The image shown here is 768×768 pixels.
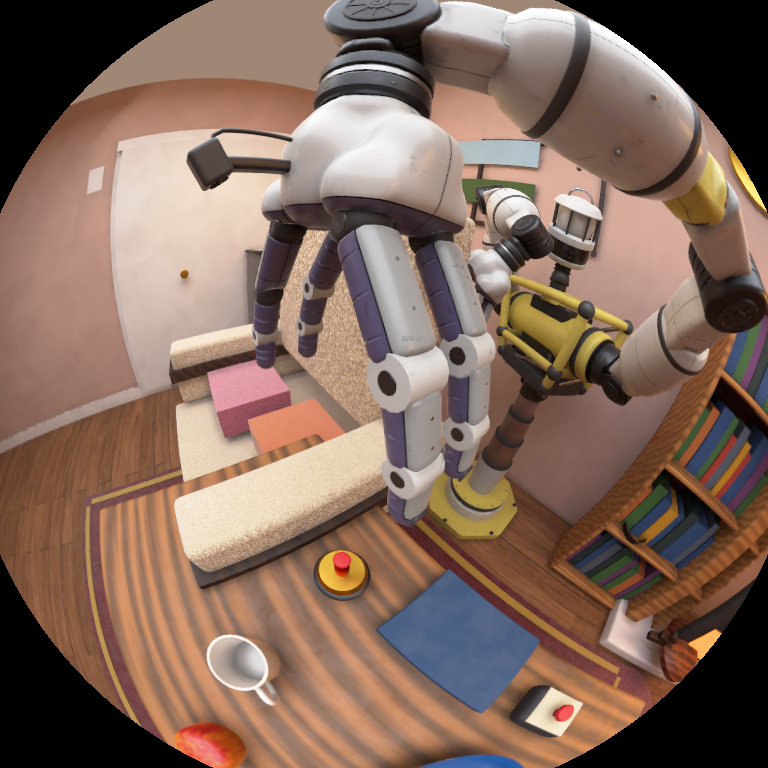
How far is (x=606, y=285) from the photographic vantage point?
2.632ft

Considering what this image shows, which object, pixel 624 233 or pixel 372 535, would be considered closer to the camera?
pixel 372 535

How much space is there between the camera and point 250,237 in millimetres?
1654

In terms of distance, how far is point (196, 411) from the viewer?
0.871 m

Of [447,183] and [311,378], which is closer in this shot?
[447,183]

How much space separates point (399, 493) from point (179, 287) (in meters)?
2.262

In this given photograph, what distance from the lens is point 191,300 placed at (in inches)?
62.05

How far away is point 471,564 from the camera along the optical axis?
0.971 m

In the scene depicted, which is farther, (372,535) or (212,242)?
(212,242)

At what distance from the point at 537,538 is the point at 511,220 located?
1571 millimetres

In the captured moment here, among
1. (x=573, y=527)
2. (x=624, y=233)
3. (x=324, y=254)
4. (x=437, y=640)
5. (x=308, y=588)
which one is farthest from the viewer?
(x=573, y=527)

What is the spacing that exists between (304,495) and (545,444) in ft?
4.597

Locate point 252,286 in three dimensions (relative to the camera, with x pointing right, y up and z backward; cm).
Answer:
(-101.5, 75.3, -167.6)

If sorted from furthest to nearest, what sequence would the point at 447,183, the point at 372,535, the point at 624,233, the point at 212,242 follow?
the point at 212,242 > the point at 624,233 > the point at 372,535 > the point at 447,183

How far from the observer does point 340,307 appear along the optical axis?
2.124 feet

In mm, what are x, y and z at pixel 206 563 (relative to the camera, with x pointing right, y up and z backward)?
(-300, -303, -276)

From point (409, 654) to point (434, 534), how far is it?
96.5 cm

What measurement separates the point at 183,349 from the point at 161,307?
1.247 metres

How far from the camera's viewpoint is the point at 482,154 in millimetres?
976

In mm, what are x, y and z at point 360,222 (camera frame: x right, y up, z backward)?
(-11, 73, -98)

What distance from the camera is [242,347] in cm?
97.3

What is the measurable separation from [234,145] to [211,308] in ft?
4.630

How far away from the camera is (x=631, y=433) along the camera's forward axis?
32.85 inches
